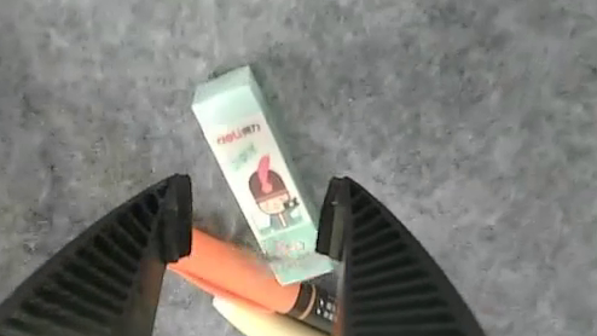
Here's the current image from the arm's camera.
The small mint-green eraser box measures 1.6 centimeters across.
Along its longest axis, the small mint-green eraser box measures 6.0 centimeters.
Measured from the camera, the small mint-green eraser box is 13.3 centimeters away.
